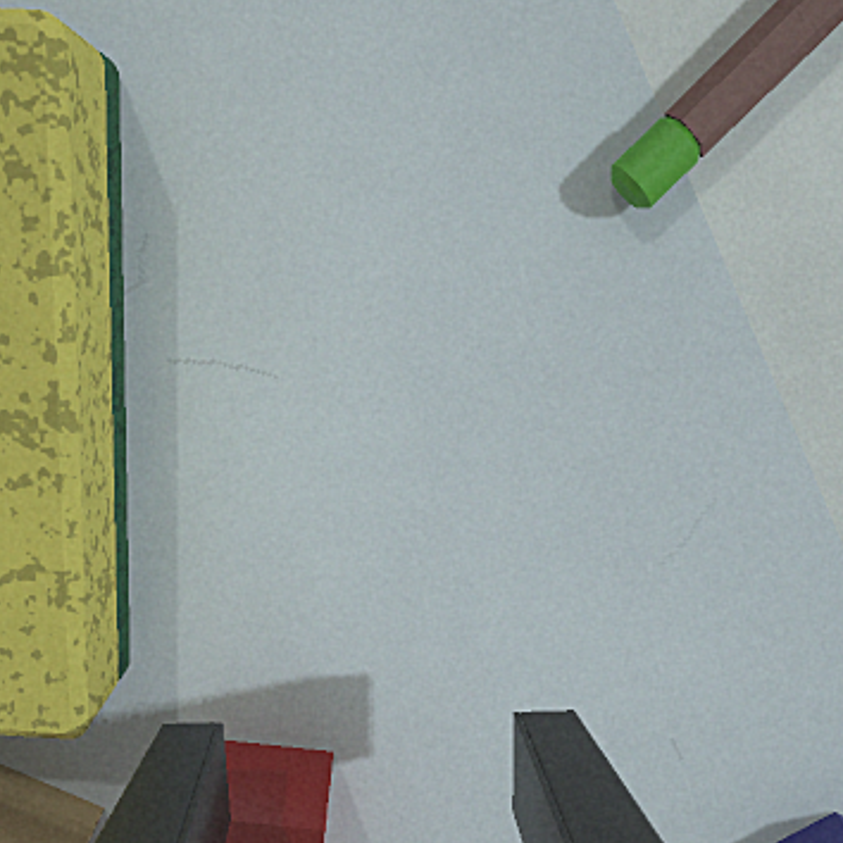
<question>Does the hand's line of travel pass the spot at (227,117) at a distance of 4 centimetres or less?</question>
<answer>No.</answer>
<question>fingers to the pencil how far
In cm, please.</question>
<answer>Approximately 11.0 centimetres.</answer>
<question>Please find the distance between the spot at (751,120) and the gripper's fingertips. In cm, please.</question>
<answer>Approximately 10.4 centimetres.</answer>
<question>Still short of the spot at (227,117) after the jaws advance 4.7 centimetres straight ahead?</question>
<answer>No.</answer>
